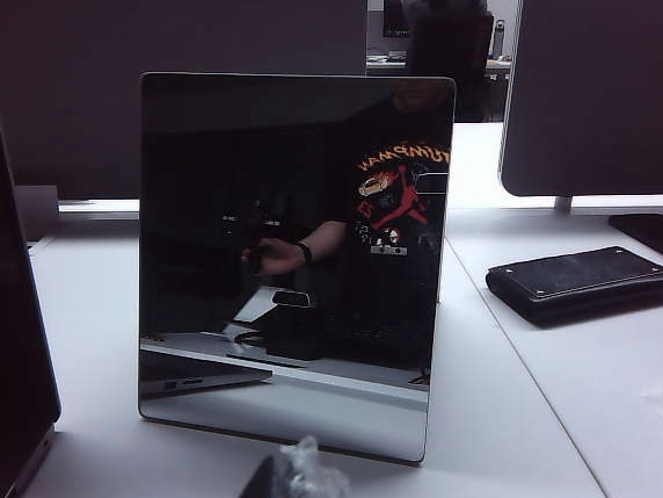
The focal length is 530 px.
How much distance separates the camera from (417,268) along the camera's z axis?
305mm

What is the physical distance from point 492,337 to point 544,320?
6.2 cm

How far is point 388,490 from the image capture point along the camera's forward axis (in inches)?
11.93

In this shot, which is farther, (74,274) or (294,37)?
(294,37)

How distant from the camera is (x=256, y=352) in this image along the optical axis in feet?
1.090

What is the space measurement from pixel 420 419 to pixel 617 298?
0.286m

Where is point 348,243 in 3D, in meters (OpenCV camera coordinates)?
(0.010, -0.003, 0.311)

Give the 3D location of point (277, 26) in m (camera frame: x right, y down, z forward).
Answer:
(-0.068, -0.281, 0.671)

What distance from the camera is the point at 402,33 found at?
378.7 centimetres

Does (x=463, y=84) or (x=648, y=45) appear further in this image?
(x=463, y=84)

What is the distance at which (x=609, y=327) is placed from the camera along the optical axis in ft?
1.546

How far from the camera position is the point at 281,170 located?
31.5 centimetres

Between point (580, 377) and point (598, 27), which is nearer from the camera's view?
point (580, 377)

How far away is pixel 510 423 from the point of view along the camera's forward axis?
0.356 m

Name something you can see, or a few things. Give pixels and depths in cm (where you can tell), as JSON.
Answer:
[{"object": "frameless mirror panel", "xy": [296, 257]}, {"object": "monitor", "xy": [597, 81], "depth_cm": 69.8}, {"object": "black case", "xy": [582, 281], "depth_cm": 50.0}]

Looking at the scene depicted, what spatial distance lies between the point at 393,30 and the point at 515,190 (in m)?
3.476

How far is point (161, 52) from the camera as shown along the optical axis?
680 millimetres

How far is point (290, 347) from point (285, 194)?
0.095 m
